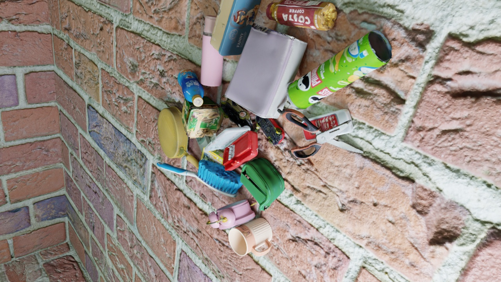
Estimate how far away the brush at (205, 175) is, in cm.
116.6
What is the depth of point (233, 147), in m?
0.99
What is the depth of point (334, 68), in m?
0.73
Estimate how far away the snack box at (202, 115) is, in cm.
115.4
